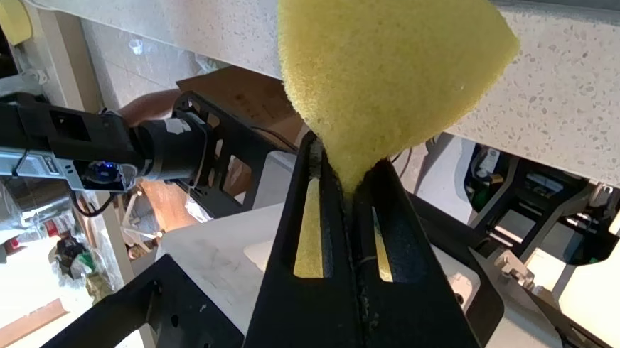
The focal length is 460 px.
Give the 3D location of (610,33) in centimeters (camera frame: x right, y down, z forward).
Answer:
(17.1, -8.0, 26.1)

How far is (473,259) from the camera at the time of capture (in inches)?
18.10

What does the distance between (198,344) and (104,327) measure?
6.8 centimetres

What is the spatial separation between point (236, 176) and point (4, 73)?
39.79 inches

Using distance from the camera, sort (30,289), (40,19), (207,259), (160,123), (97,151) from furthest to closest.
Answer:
(30,289) → (40,19) → (160,123) → (97,151) → (207,259)

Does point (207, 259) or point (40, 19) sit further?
point (40, 19)

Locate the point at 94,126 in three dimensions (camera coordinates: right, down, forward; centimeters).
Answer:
(-26.0, -5.8, 54.3)

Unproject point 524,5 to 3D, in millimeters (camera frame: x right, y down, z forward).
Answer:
(138, -109, 294)

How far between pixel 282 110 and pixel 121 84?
76.17 inches

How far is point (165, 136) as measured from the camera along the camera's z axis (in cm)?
61.4

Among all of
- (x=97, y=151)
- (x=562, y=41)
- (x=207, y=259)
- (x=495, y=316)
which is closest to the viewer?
(x=562, y=41)

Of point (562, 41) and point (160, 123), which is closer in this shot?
point (562, 41)

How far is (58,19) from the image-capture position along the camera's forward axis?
1.09 m

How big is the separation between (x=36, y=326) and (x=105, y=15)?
155.01 inches

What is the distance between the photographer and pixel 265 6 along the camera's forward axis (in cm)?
46.0

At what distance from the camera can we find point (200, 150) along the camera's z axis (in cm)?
64.4

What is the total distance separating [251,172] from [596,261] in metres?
0.78

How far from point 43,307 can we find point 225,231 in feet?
14.56

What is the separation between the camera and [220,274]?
12.63 inches

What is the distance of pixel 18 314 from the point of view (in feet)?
12.77

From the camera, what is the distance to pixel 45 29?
1.09 m

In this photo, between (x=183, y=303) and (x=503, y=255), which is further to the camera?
(x=503, y=255)

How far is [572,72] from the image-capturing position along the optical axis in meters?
0.28
